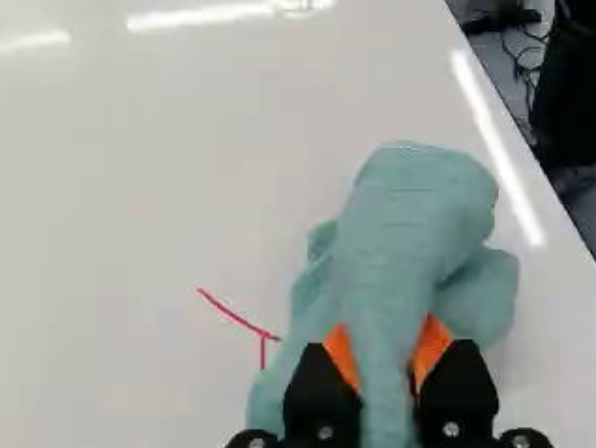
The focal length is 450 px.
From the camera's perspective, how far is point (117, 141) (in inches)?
15.90

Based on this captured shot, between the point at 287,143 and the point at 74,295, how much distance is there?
18.2 centimetres

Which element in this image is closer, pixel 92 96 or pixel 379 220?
pixel 379 220

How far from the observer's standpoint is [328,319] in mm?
170

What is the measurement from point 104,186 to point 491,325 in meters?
0.301

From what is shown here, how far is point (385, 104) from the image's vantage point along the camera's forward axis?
382 millimetres

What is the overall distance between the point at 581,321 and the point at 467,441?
0.174m

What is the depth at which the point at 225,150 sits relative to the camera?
1.238ft

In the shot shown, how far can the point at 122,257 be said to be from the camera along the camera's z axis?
329 mm

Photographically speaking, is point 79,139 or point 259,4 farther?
point 259,4

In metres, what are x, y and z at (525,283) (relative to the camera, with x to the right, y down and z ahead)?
(0.143, 0.038, 0.260)

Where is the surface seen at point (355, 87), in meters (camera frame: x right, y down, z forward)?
(0.052, -0.120, 0.401)

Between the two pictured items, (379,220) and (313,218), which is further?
(313,218)

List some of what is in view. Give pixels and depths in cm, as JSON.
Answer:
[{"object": "glossy counter", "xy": [107, 216], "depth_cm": 35.4}]

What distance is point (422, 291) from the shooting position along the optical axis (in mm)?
169

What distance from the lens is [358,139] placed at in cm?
36.1

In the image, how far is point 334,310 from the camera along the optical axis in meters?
0.171

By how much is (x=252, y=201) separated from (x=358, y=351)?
20.4cm
